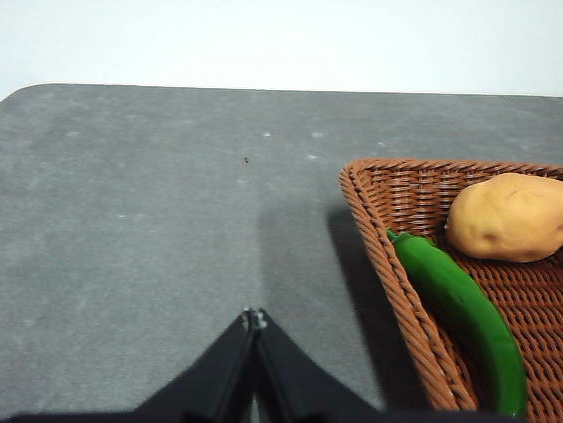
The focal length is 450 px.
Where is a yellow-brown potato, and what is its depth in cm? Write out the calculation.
Pixel: (507, 217)
Opposite edges: (506, 173), (506, 259)
Size in the image = 259 − 173 = 86 px
Actual size ≈ 6.3 cm
Depth = focal length × actual size ÷ size in the image = 450 × 6.3 ÷ 86 = 33.0 cm
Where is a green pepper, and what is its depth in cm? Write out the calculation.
Pixel: (467, 314)
Opposite edges: (415, 236), (525, 406)
Size in the image = √((525 − 415)² + (406 − 236)²) = 202 px
Actual size ≈ 12.4 cm
Depth = focal length × actual size ÷ size in the image = 450 × 12.4 ÷ 202 = 27.6 cm
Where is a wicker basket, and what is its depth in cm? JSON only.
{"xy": [400, 194], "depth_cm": 37.3}
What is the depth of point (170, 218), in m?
0.40
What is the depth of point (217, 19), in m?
0.68
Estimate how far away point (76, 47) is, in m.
0.69
